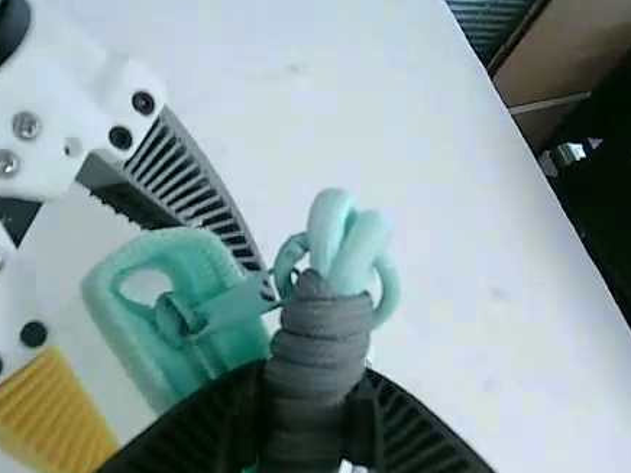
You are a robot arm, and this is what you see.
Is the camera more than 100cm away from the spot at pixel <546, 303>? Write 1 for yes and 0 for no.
0
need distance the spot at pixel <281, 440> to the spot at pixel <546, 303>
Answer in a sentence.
A string stretched from the spot at pixel <281, 440> to the spot at pixel <546, 303> would measure 34.1cm.
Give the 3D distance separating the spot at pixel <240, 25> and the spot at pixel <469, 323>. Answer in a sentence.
As the crow flies, the spot at pixel <240, 25> to the spot at pixel <469, 323> is 22.9cm.
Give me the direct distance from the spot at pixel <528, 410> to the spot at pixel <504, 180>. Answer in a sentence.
The distance of the spot at pixel <528, 410> from the spot at pixel <504, 180> is about 15.5cm.
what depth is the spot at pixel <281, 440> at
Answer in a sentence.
Measured from the camera, the spot at pixel <281, 440> is 11.7cm away.
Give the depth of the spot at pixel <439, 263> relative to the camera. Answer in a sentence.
The estimated depth of the spot at pixel <439, 263> from the camera is 39.9cm.
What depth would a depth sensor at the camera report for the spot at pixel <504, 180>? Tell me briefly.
The depth of the spot at pixel <504, 180> is 44.6cm.
